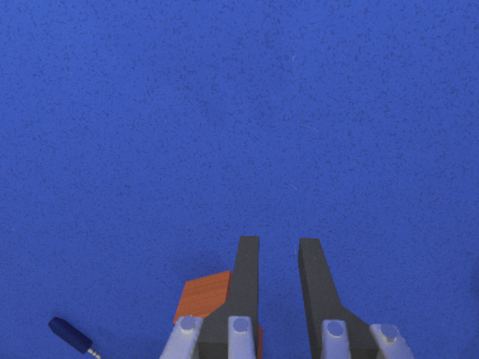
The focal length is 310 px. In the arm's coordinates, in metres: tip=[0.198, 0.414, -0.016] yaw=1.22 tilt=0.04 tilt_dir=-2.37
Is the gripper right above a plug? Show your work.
Plug: at (72, 336)
Where the gripper would land: (276, 178)
Gap right in the picture ~ -0.152 m
Gap up in the picture ~ -0.145 m
Picture right, in the arm's axes = (cos(yaw), sin(yaw)) = (cos(1.22), sin(1.22)) = (0.344, 0.939)
Picture up, in the arm's axes = (-sin(yaw), cos(yaw)) = (-0.939, 0.344)
Move = gap right * picture right + gap up * picture up = -0.152 * (0.344, 0.939) + (-0.145) * (-0.939, 0.344) = (0.084, -0.193) m
Target = tip + move = (0.198, 0.414) + (0.084, -0.193) = (0.282, 0.221) m
Distance to move = sqrt(0.084**2 + (-0.193)**2) = 0.210 m
Lined up (within 0.02 m)? 0.210 >= 0.02, so no
